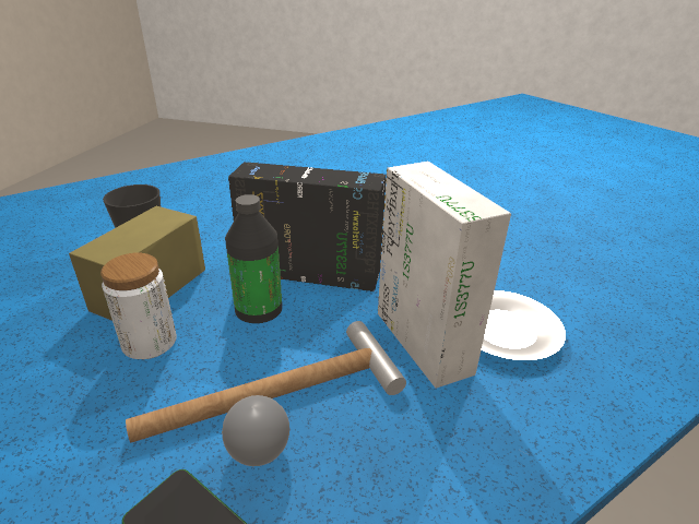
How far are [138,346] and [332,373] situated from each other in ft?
0.79

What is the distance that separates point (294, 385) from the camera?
55.2cm

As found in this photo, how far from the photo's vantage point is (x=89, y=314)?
26.62 inches

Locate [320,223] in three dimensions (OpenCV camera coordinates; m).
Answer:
(-0.042, -0.056, 0.693)

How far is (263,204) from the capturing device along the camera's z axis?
2.280 ft

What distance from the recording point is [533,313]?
68.6 cm

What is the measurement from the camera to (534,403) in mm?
562

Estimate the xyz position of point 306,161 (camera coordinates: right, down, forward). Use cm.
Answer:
(-10.8, -25.1, 119.9)

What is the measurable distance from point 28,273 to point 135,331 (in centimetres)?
32.7

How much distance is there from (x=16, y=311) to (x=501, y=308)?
696 mm

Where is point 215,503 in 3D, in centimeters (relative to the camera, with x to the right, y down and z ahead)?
(-12.3, 22.2, 44.0)

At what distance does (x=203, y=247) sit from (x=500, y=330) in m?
0.51

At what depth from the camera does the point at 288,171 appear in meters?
0.70

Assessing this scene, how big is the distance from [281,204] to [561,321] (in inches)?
16.83

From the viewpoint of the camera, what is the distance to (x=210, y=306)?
700 millimetres

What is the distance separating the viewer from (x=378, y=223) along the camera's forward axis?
0.68 m

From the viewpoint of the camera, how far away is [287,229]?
2.328ft

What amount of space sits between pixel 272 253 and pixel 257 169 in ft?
0.49
